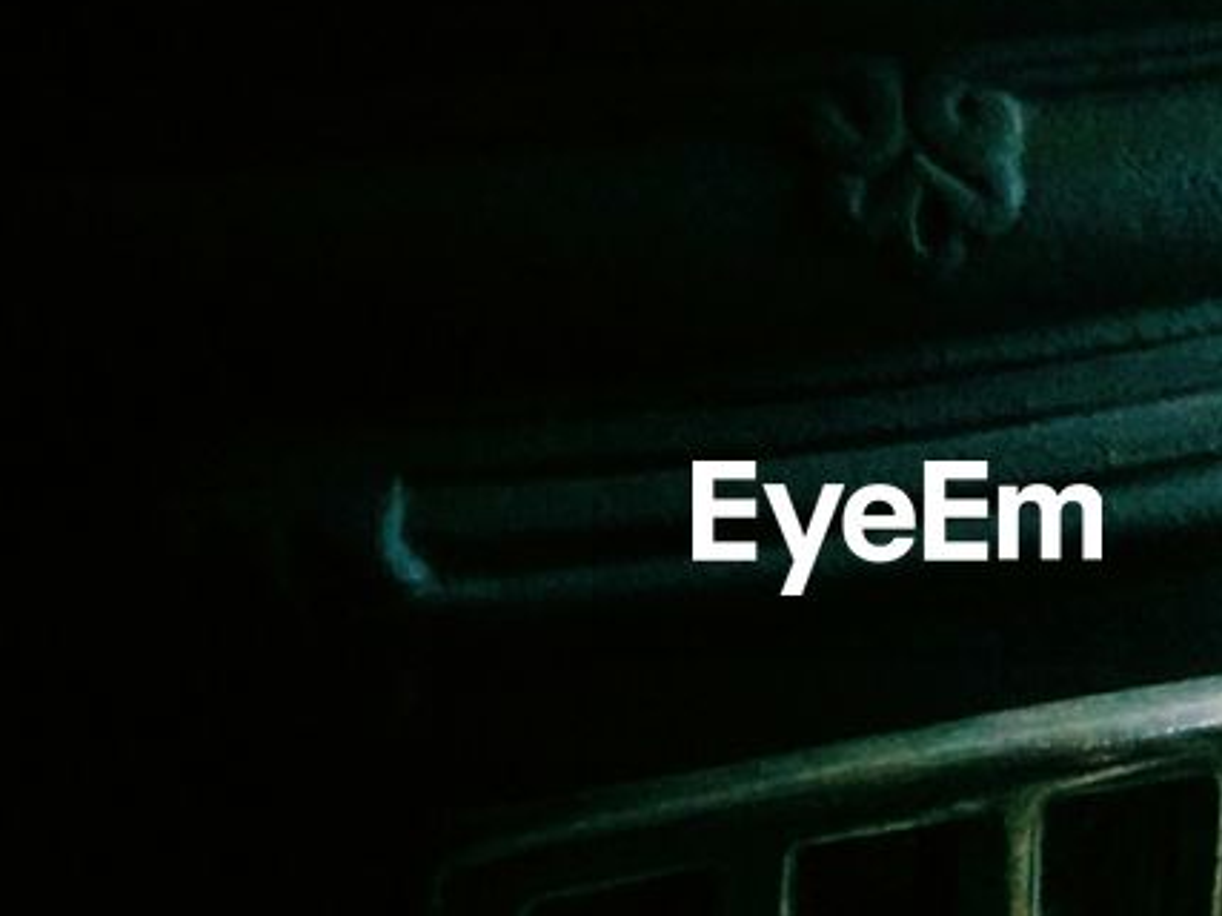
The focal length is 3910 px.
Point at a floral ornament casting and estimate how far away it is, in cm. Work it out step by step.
Location: (922, 158)
Opposite edges: (822, 98), (1014, 218)
Span in pixels = sqrt((1014 - 822)**2 + (218 - 98)**2) = 226 px
Physical span ~ 4.2 cm
Distance from the camera = focal length * physical span / span in pixels = 3910 * 4.2 / 226 = 72.7 cm
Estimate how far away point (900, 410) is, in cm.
73.9
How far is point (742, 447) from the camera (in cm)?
72.6
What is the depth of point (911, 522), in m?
0.744
